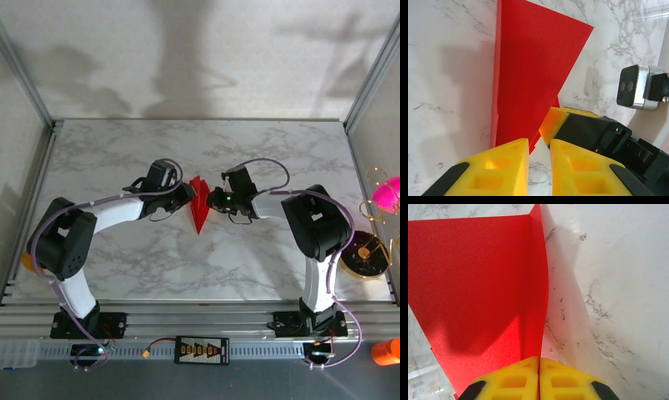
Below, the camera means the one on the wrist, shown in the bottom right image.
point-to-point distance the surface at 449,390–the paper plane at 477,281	18.4 cm.
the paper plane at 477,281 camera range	10.9 cm.
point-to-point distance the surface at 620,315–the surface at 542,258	5.5 cm.
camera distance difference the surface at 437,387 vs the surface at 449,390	3.2 cm.
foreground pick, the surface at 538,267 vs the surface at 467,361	The surface at 538,267.
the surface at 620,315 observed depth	7.3 cm.
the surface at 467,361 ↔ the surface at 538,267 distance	9.1 cm.
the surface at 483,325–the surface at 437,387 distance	20.7 cm.
